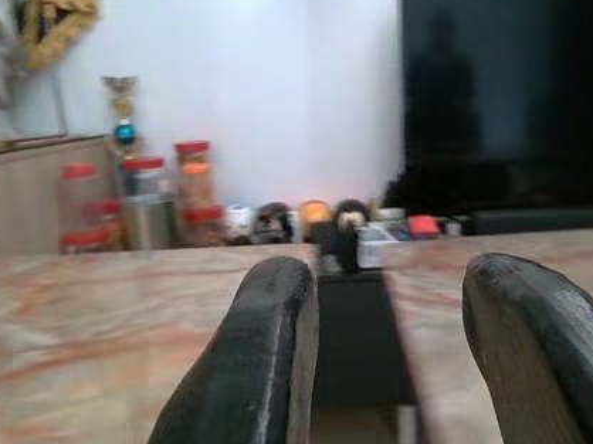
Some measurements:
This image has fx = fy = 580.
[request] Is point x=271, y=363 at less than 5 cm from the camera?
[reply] no
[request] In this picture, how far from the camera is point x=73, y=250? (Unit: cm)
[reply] Roughly 132.3 cm.
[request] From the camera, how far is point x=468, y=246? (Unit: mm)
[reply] Maybe 869 mm.
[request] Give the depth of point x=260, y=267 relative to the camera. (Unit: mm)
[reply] Roughly 99 mm from the viewpoint.
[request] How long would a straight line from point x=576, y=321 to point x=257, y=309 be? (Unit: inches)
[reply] roughly 1.6 in
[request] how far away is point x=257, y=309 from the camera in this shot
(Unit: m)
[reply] Point x=257, y=309 sits about 0.078 m away.
